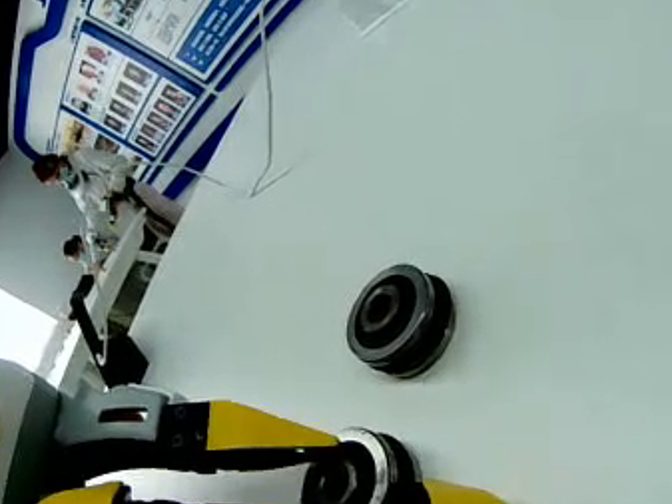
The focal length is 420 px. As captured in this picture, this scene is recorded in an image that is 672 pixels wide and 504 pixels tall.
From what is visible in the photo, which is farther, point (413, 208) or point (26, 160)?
point (26, 160)

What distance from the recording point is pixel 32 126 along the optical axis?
124.13 inches

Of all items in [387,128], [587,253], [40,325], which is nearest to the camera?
[587,253]

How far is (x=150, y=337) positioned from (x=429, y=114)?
430mm

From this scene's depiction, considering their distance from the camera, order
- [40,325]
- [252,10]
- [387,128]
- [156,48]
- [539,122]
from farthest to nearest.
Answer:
[40,325] → [156,48] → [252,10] → [387,128] → [539,122]

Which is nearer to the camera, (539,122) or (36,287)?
(539,122)

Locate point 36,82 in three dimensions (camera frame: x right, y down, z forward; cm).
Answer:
(-240.3, -150.6, 267.5)

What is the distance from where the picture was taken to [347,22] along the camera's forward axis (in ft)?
1.855

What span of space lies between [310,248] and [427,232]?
0.339 feet

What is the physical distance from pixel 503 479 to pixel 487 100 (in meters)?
0.184

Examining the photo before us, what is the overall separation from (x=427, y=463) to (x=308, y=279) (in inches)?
5.88

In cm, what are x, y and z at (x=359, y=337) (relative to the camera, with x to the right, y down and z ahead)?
(1.0, 3.3, 16.1)

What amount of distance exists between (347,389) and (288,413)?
4.1 cm

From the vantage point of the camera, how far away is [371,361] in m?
0.151

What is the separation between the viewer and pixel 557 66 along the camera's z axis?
0.177 m

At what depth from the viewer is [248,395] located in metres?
0.238

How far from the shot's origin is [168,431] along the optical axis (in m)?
0.137

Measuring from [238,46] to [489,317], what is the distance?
103.46 inches

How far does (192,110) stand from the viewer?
2.820m

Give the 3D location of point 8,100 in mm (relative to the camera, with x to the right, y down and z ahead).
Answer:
(-2922, -1514, 2864)

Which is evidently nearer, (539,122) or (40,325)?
(539,122)

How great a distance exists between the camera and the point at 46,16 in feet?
6.996

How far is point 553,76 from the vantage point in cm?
17.6
